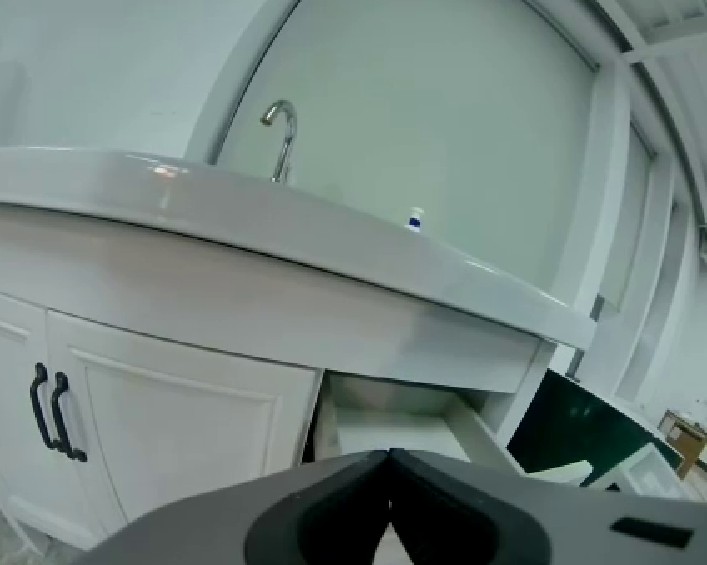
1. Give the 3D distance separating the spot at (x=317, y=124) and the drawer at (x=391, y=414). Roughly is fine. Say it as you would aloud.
eighty-three centimetres
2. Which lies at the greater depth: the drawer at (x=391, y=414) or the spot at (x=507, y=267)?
the spot at (x=507, y=267)
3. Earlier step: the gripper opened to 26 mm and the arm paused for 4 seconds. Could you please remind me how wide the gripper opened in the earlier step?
The gripper opened to 26 mm.
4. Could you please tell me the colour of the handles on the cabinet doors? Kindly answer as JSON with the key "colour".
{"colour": "black"}
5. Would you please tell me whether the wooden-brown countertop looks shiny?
The countertop does look shiny, but it is white rather than wooden brown.
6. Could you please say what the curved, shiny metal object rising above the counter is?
A faucet
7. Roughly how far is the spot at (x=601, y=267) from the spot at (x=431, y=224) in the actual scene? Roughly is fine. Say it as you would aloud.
ninety-four centimetres
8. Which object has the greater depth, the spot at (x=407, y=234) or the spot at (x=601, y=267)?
the spot at (x=601, y=267)
